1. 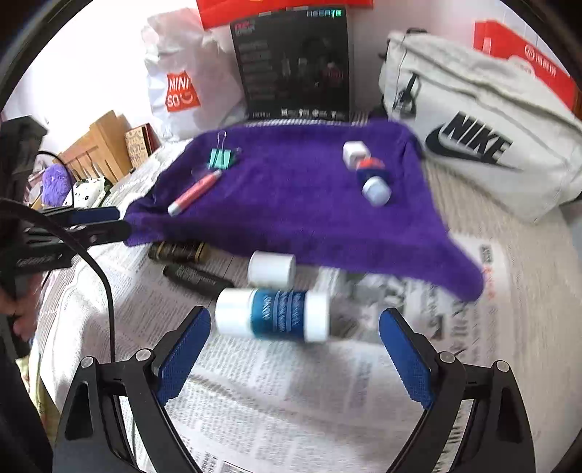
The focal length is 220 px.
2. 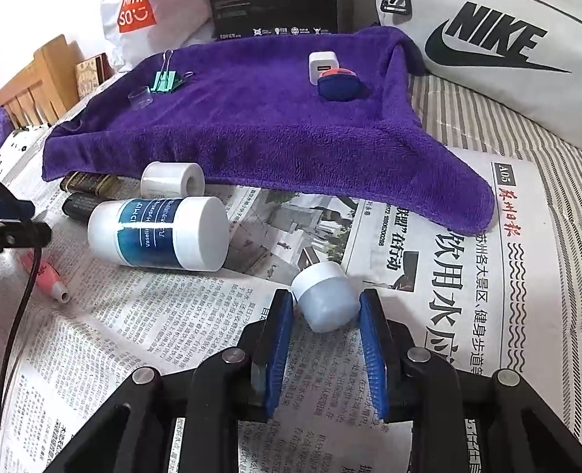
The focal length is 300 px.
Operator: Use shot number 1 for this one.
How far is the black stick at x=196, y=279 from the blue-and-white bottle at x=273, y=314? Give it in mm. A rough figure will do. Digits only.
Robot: 90
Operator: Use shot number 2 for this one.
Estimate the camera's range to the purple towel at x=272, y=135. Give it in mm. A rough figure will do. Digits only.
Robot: 153
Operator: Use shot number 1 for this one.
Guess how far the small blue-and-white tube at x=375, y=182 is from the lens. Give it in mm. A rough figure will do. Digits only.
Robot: 209
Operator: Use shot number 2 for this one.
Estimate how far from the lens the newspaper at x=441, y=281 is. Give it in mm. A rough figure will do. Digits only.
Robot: 123
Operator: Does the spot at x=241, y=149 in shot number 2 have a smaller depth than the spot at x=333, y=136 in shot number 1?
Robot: yep
